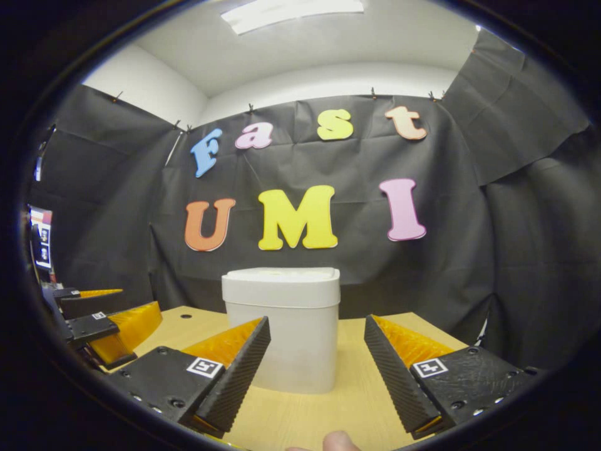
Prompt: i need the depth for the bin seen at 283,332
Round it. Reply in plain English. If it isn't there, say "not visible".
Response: 28 cm, roughly.

